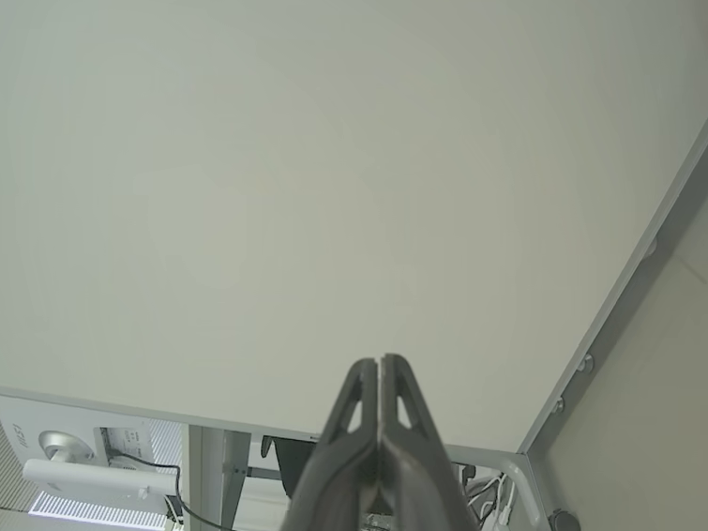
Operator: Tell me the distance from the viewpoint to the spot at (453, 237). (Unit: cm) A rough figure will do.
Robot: 71 cm.
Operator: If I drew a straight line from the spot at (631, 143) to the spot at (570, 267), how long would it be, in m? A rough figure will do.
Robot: 0.20 m.
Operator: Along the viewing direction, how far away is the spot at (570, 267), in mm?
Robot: 728 mm.
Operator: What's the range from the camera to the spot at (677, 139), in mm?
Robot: 642 mm.
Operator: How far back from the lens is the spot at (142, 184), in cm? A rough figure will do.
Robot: 68 cm.
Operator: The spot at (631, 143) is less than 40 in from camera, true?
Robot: Yes.
